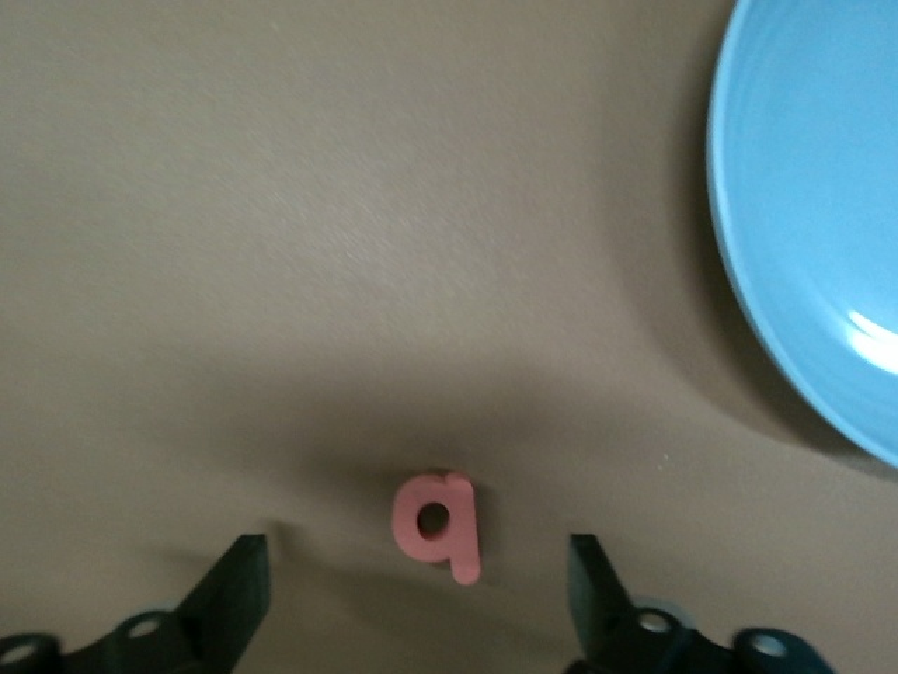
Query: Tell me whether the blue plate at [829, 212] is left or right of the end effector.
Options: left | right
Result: right
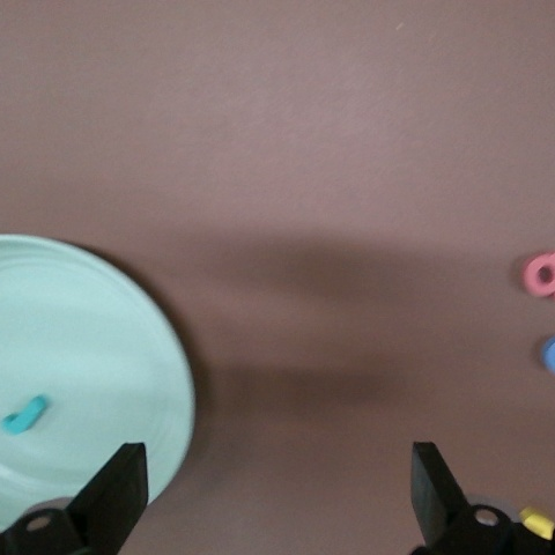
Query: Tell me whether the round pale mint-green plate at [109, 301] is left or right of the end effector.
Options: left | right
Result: left
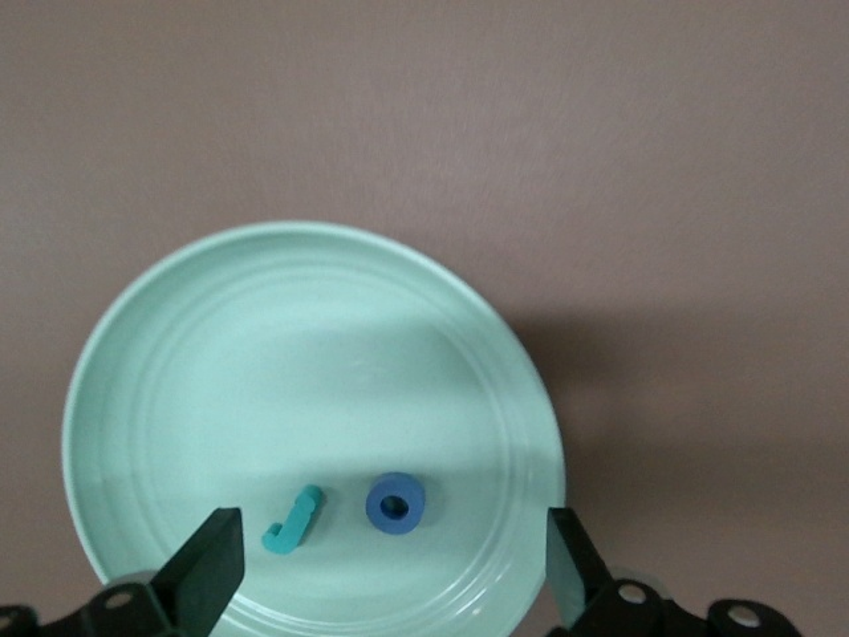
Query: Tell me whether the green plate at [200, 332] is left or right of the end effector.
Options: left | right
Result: left
